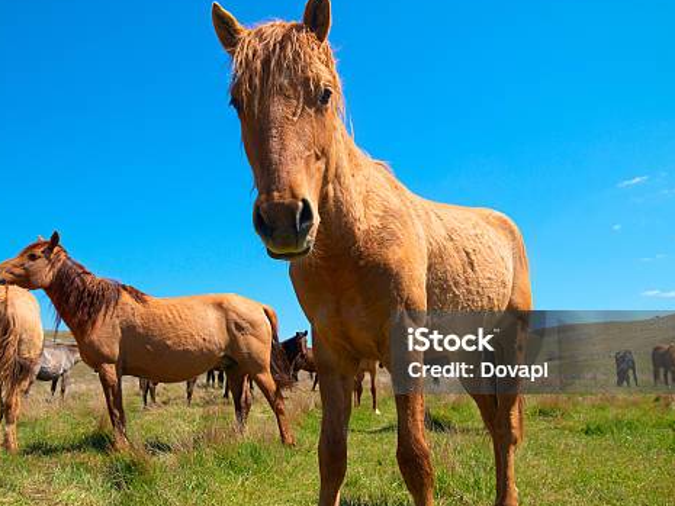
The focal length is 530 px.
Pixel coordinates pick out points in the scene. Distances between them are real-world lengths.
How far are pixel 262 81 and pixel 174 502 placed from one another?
324 centimetres

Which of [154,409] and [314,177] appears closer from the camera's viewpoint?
[314,177]

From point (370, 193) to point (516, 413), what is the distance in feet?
7.58

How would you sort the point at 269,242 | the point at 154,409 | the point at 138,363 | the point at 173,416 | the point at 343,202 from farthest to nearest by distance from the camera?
the point at 154,409 → the point at 173,416 → the point at 138,363 → the point at 343,202 → the point at 269,242

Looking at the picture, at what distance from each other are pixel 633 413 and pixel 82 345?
30.9ft

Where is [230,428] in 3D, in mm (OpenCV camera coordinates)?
(-1400, 2281, 6794)

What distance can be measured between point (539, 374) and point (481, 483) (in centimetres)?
109

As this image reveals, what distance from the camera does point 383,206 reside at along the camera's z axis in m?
3.06

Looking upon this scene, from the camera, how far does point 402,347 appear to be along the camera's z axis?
2775 millimetres

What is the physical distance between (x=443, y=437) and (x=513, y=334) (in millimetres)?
2656

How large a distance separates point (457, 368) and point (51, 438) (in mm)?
7214

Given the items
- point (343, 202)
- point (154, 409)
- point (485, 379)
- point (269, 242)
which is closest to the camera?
point (269, 242)

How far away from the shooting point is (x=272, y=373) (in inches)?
396

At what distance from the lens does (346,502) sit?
4.08 meters

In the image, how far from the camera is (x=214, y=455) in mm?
5315

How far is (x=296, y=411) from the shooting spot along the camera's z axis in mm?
10235

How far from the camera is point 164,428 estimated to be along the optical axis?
9.05 m

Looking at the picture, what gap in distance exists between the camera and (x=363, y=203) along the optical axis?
9.72 ft

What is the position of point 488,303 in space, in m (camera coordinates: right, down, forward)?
(1.12, 0.38, 3.99)

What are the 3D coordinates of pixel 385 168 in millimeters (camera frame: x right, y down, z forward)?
(330, -588, 3694)

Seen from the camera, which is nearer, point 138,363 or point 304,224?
point 304,224

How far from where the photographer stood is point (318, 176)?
8.28 ft

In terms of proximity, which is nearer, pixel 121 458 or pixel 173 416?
pixel 121 458
